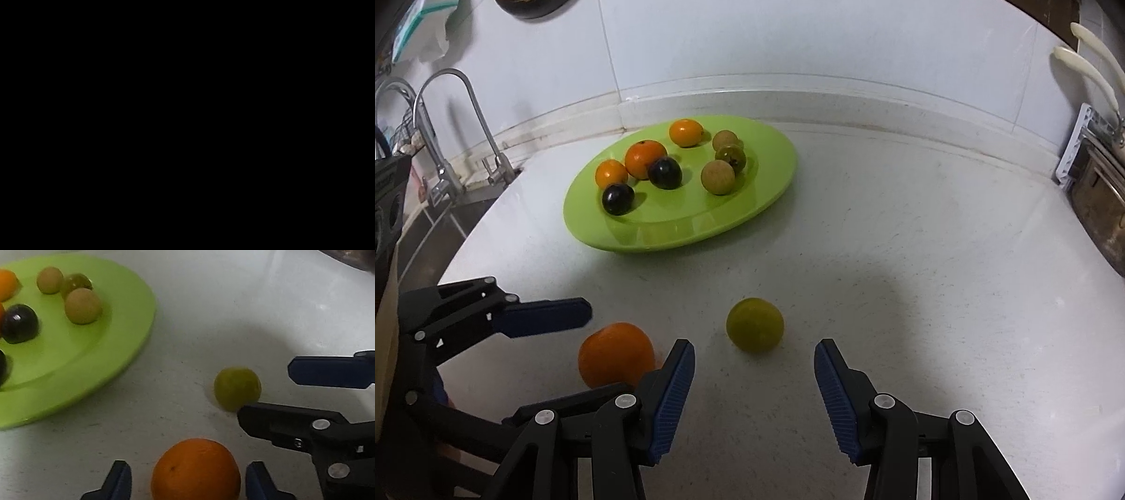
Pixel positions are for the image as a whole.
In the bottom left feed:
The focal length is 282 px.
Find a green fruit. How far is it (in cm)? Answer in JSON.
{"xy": [236, 389], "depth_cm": 16.5}
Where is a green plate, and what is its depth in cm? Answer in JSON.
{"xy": [118, 342], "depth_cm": 18.2}
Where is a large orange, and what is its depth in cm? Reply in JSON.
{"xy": [196, 482], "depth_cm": 10.2}
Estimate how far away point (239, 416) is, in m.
0.138
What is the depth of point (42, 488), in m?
0.126
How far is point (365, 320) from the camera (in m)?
0.311
